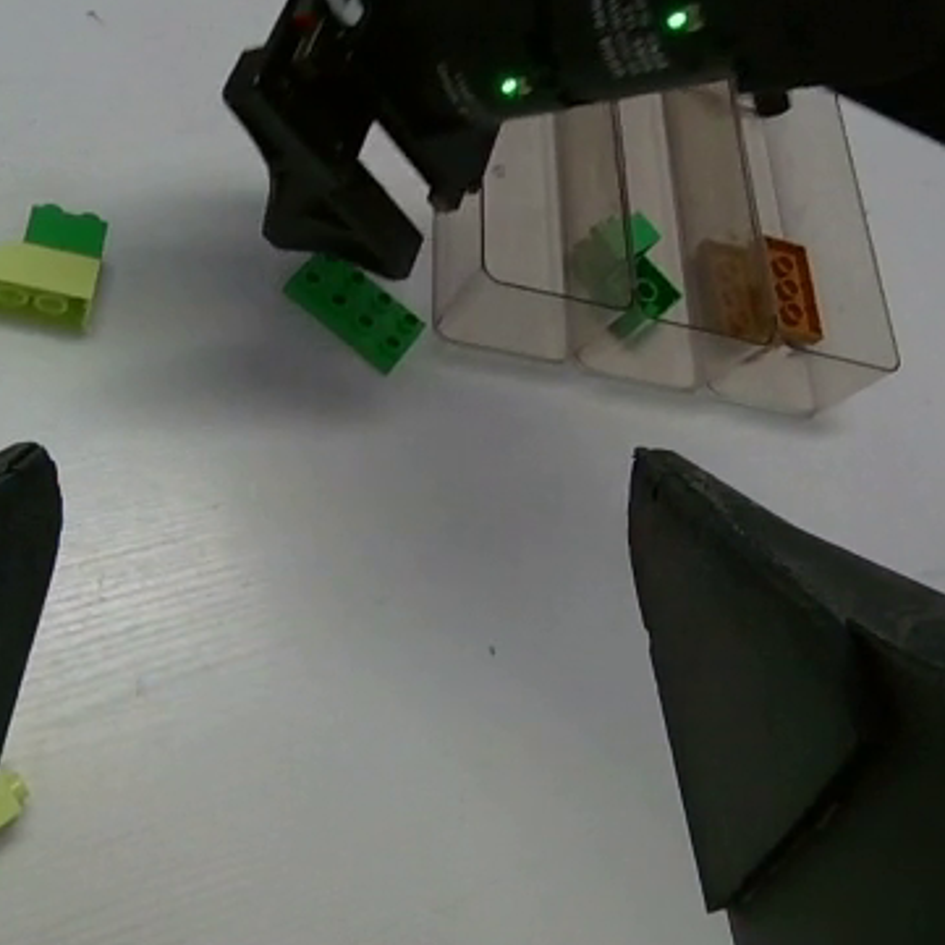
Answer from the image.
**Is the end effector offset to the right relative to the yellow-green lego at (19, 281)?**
yes

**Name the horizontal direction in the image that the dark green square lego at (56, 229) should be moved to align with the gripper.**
right

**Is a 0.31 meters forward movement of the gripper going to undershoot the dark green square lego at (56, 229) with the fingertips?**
no

